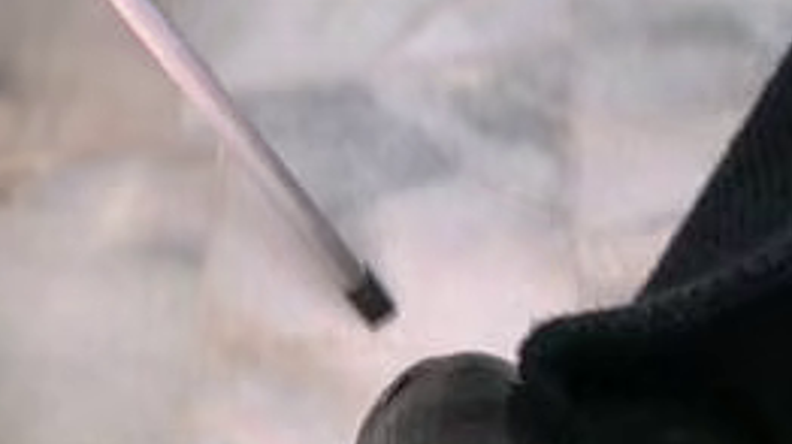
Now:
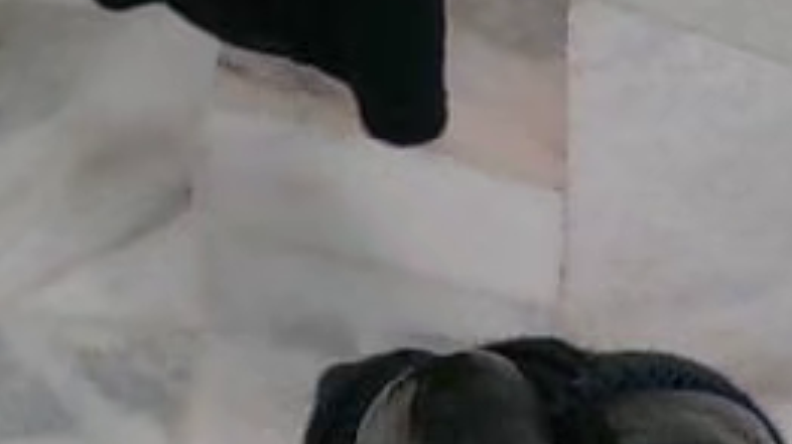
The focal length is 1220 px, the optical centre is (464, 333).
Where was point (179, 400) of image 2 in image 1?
[560, 121]
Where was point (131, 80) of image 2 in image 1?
out of view
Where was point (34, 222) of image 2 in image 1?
out of view
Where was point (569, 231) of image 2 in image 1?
out of view
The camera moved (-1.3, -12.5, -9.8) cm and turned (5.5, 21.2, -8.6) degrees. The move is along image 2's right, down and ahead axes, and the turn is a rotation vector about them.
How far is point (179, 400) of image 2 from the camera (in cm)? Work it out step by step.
Match in image 1: (560, 121)
Lens distortion: small
With the camera's turn undone = (560, 121) rotated by (-5.5, -21.2, 8.6) degrees = (124, 218)
Parallax in y = 218 - 400 = -182 px
Pixels from centre = 218 - 333 = -115 px
Depth = (focal length * move down - pixels from centre * move ahead) / parallax = (1220 * (-12.5) - (-115) * (-9.8)) / (-182) = (-15250 - 1127) / (-182) = -16377 / (-182) = 90.0 cm
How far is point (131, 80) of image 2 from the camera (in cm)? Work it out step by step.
Match in image 1: out of view, so can't triangulate
Depth by eye ≈ 102.0 cm
